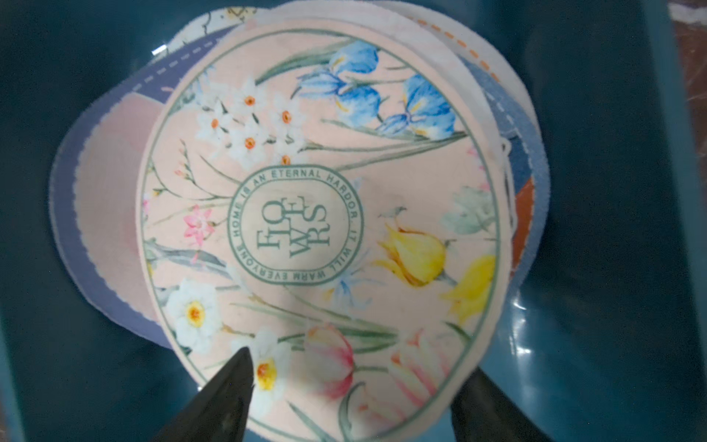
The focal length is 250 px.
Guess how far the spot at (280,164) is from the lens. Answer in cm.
Close to 11.4cm.
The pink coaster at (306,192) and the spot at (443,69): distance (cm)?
It's about 8.1cm.
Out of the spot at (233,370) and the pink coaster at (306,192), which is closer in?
The closer one is the spot at (233,370).
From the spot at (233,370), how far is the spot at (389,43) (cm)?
Around 14.0cm.
